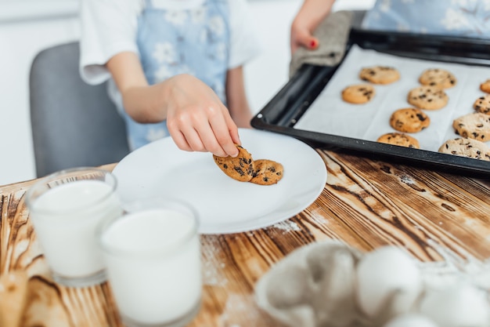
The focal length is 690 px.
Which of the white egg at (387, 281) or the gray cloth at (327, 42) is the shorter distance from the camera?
The white egg.
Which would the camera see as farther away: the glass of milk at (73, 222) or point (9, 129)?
Point (9, 129).
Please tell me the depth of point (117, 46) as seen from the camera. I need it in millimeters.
Approximately 917 mm.
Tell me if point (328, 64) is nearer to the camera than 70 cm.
No.
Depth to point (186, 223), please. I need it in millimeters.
Approximately 573 mm.
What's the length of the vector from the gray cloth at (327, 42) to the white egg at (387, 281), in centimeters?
Approximately 52.4 cm.
